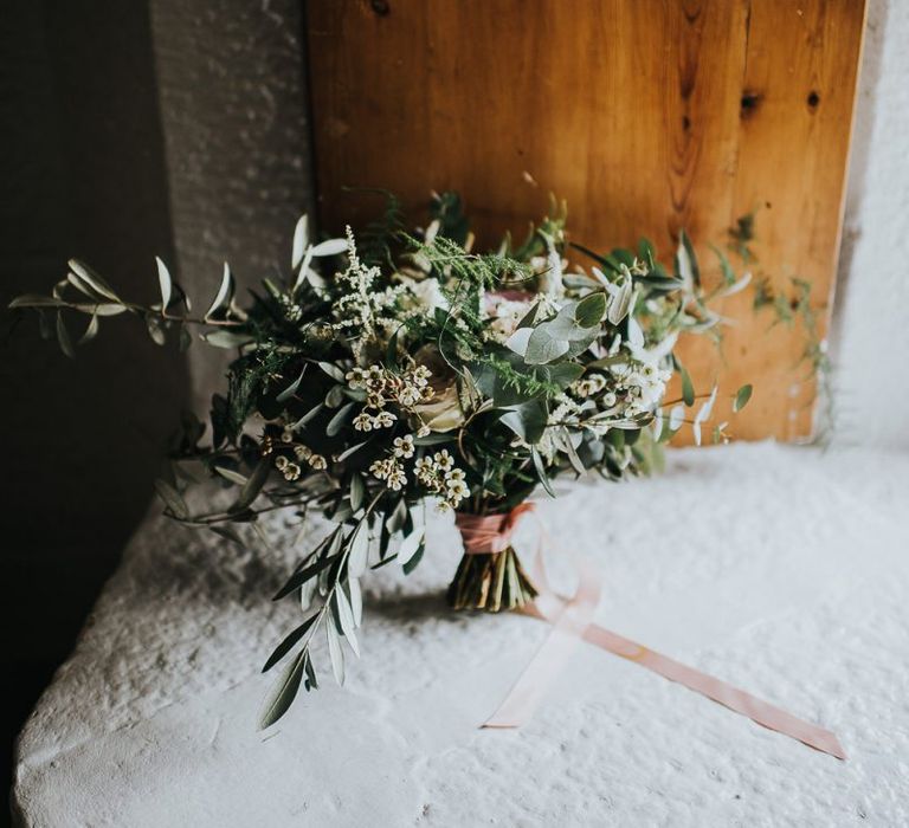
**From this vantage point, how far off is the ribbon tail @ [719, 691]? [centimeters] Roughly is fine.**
The depth of the ribbon tail @ [719, 691] is 85 cm.

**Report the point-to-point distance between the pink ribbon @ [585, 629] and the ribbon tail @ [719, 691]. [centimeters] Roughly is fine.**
The vector from the pink ribbon @ [585, 629] to the ribbon tail @ [719, 691] has a length of 11 cm.

